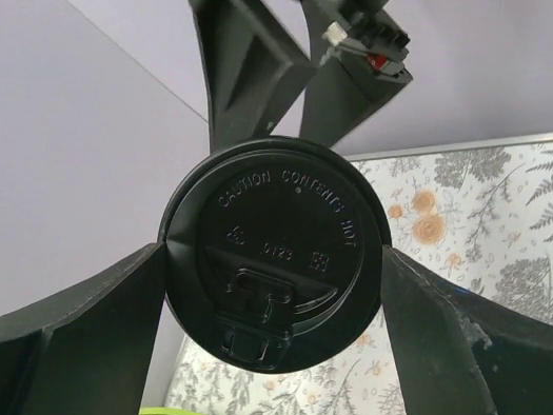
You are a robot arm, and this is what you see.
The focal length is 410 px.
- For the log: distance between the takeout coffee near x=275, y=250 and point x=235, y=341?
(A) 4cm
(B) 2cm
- (A) 4cm
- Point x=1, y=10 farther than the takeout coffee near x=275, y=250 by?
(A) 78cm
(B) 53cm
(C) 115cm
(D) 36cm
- (D) 36cm
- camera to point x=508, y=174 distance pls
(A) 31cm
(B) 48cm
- (B) 48cm
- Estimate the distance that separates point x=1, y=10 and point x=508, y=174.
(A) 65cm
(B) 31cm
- (A) 65cm
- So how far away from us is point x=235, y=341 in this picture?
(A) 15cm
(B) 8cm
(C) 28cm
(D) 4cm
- (A) 15cm
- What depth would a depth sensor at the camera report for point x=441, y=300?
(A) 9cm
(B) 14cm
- (A) 9cm
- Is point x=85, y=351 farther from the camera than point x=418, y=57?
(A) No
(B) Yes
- (A) No
